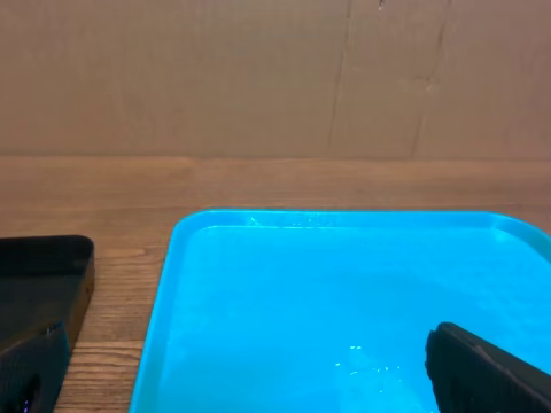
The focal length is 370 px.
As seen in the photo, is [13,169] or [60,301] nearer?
[60,301]

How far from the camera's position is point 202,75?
55.3cm

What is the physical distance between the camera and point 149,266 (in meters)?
0.361

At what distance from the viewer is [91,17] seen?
0.502m

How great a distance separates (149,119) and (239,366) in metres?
0.432

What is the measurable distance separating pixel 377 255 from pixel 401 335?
0.104m

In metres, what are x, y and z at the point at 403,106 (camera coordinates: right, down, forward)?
(0.202, -0.160, 0.606)

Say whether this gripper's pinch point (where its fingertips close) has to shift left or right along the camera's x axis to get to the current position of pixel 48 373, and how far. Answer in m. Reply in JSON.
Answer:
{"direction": "left", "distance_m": 0.045}

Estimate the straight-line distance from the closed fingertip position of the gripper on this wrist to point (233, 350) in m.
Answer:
0.203

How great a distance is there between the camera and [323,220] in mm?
436

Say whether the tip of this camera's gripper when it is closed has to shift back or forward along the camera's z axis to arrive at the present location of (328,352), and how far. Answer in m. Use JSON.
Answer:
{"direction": "forward", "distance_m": 0.192}

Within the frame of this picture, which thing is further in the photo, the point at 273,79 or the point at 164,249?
the point at 273,79

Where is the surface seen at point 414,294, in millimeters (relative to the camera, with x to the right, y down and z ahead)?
(128, 81, 351)

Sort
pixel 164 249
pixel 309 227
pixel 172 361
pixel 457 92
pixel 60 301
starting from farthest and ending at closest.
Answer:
pixel 457 92 → pixel 309 227 → pixel 164 249 → pixel 60 301 → pixel 172 361

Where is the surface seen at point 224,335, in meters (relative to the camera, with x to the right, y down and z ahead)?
(-0.041, 0.102, 0.292)

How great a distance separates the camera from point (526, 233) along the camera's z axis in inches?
17.23

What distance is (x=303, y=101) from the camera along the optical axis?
58.6 centimetres

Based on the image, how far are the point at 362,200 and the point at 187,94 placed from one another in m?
0.304

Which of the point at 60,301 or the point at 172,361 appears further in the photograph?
the point at 60,301

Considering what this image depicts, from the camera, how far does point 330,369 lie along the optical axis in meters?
0.274

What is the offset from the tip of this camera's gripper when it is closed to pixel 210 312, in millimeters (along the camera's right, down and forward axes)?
(-48, 56, 216)

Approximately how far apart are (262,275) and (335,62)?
0.365 metres

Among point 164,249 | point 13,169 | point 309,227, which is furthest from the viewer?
point 13,169

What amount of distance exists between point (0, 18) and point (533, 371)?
0.667 meters

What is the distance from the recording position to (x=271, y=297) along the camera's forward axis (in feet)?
1.093

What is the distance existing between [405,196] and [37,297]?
0.452 m

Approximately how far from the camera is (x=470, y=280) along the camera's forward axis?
37.3 centimetres
